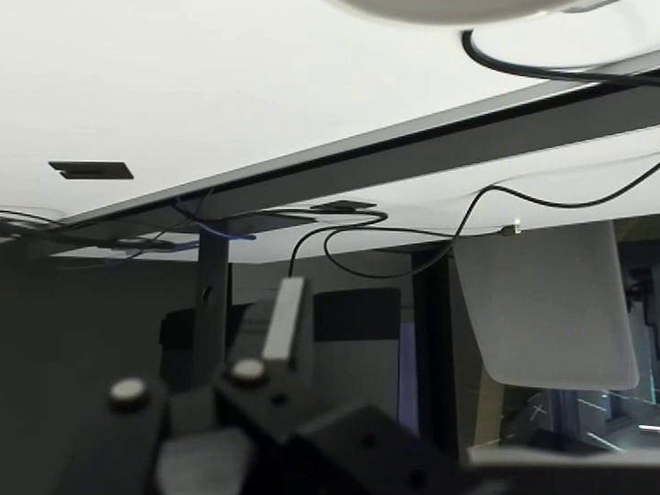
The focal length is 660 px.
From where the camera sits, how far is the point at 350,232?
52.27 inches

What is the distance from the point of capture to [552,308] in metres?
1.661

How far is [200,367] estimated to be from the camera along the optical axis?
1.117 meters

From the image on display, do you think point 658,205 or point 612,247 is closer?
point 658,205

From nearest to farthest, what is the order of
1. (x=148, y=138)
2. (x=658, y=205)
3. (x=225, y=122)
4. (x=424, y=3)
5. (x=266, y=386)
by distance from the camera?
(x=266, y=386) → (x=424, y=3) → (x=225, y=122) → (x=148, y=138) → (x=658, y=205)

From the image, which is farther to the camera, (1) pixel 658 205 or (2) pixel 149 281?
(2) pixel 149 281

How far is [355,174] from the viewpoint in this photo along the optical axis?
0.860m

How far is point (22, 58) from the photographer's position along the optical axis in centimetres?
43.9

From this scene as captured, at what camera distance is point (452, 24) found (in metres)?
0.175

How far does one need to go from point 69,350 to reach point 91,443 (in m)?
1.658

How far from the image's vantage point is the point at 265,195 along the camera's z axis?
3.152 feet

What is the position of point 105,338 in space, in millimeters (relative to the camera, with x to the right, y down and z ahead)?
(-556, 226, 1697)

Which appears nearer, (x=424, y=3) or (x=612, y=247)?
(x=424, y=3)

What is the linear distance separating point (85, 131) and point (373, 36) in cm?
31.1

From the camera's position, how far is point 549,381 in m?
1.709

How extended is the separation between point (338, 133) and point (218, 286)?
0.571m

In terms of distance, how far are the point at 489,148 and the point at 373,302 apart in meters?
0.362

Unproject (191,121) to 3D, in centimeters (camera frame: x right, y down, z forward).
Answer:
(-12.0, -11.0, 58.1)

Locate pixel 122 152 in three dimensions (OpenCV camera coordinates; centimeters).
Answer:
(-20.7, -9.5, 67.7)

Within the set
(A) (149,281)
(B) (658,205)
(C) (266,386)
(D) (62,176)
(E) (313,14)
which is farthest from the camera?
(A) (149,281)

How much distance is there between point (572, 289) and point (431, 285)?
141.4 cm

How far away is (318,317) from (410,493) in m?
0.982

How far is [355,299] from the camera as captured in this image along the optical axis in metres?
1.026
